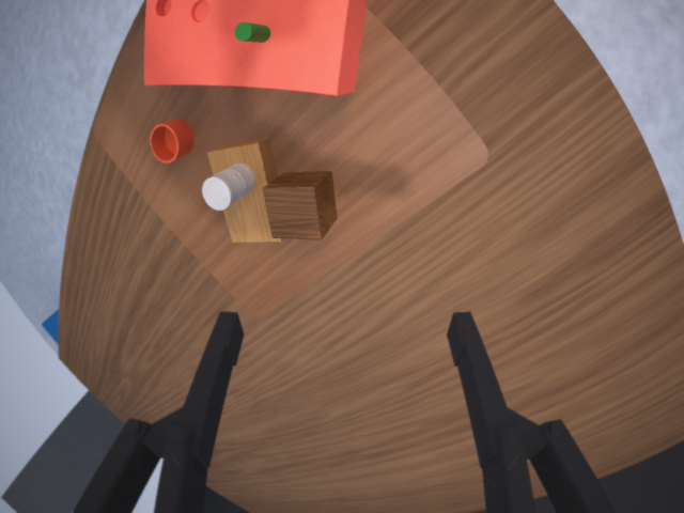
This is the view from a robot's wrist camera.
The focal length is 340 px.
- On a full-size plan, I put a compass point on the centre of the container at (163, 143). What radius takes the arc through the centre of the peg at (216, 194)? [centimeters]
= 7.9
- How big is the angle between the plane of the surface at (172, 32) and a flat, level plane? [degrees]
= 0
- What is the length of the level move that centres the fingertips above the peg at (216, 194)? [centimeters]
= 11.5
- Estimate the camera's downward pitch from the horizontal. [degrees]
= 55
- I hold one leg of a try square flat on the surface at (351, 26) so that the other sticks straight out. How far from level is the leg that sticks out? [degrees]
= 0
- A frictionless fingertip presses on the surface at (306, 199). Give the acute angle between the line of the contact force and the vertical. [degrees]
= 0
